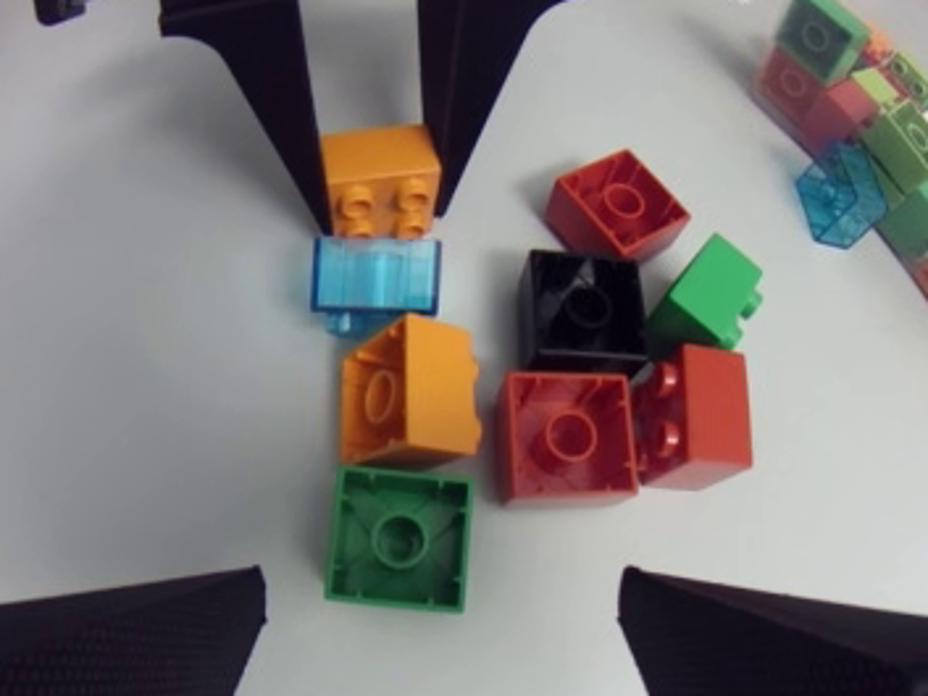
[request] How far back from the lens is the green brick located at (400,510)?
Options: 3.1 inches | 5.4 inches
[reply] 5.4 inches
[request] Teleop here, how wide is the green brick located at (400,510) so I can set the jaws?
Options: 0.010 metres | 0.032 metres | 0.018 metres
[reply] 0.032 metres
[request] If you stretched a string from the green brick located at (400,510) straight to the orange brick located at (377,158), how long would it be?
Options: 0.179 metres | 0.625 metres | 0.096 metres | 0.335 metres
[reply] 0.096 metres
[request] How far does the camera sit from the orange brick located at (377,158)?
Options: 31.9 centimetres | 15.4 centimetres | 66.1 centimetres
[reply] 15.4 centimetres
